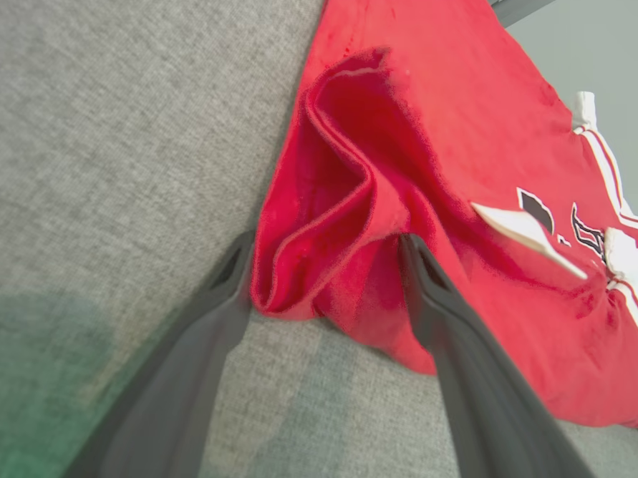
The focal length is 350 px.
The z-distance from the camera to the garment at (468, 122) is 169 mm.
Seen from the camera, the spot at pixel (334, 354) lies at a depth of 104 mm.
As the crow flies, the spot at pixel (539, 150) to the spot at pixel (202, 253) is 229 mm.
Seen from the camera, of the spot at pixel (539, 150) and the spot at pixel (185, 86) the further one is the spot at pixel (539, 150).
